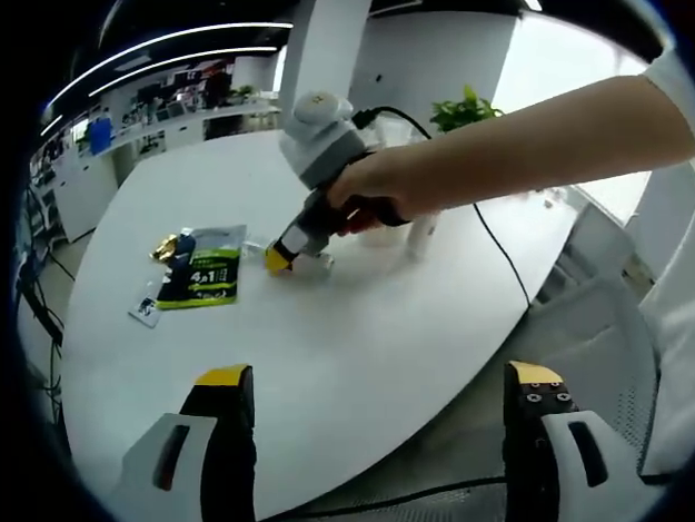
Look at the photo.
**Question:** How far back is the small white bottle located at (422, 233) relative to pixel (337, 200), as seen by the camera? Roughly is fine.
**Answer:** ~12 centimetres

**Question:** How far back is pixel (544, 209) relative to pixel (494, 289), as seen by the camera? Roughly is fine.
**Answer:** ~45 centimetres

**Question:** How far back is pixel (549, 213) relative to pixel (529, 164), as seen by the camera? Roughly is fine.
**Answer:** ~65 centimetres

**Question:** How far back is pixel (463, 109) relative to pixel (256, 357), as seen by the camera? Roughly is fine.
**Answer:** ~58 centimetres

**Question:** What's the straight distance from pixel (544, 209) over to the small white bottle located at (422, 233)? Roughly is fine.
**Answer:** ~92 centimetres

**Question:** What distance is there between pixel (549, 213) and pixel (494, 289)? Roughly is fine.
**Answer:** ~86 centimetres

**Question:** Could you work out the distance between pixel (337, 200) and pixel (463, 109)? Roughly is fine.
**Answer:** ~99 centimetres

